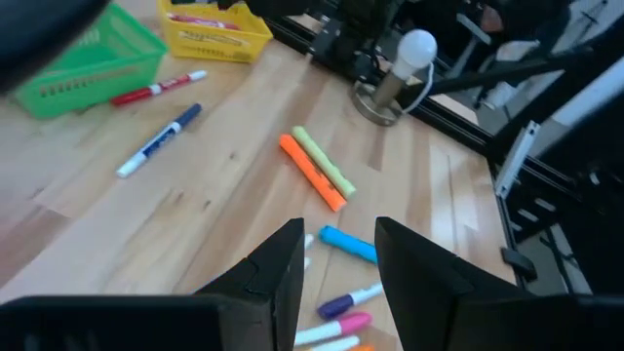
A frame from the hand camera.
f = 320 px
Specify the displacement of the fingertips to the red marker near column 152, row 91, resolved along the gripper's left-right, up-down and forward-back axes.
left: 204 mm / up: 26 mm / forward: 289 mm
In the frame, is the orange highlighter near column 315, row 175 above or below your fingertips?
above
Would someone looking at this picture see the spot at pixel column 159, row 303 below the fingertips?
yes
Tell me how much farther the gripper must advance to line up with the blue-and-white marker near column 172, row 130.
251 mm
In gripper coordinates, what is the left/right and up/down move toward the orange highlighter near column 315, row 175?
left: 10 mm / down: 75 mm
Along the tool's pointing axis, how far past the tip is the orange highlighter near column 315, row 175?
271 mm
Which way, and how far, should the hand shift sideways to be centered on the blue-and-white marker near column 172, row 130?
left: 170 mm
